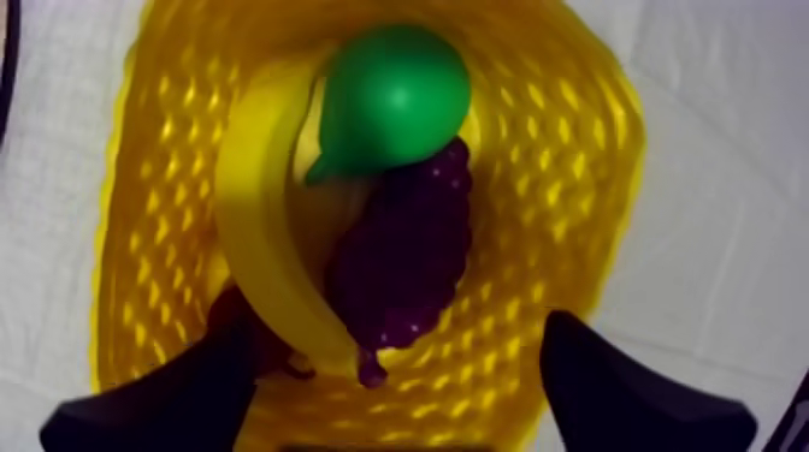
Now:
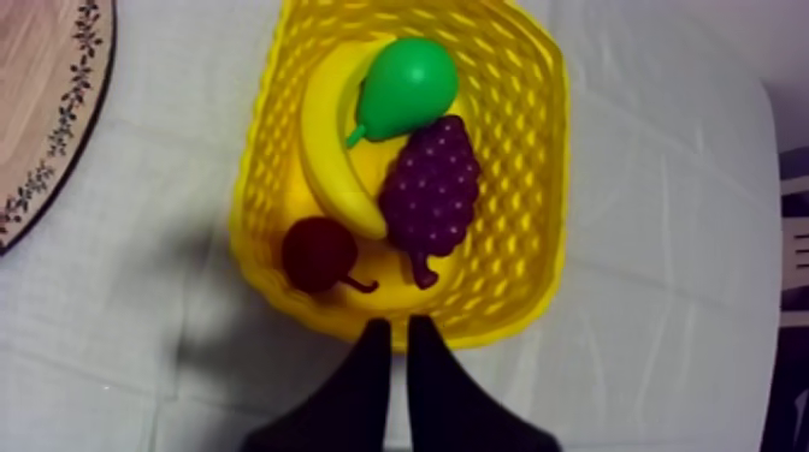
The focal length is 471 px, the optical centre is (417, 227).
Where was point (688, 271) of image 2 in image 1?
[722, 340]
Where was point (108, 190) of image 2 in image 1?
[25, 207]
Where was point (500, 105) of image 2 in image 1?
[536, 145]
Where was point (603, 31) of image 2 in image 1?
[720, 20]
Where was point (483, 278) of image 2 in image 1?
[449, 376]
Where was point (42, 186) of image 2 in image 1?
out of view
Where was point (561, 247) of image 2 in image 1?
[536, 424]
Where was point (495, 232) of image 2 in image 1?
[478, 329]
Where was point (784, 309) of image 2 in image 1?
out of view
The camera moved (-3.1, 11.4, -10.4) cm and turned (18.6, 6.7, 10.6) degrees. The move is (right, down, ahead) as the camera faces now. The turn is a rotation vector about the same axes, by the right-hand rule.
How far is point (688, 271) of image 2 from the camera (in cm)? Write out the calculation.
Match in image 1: (722, 340)
Lens distortion: too large to triangulate
Estimated depth ≈ 43.2 cm
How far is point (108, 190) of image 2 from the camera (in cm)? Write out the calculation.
Match in image 1: (25, 207)
Lens distortion: too large to triangulate
Estimated depth ≈ 26.2 cm
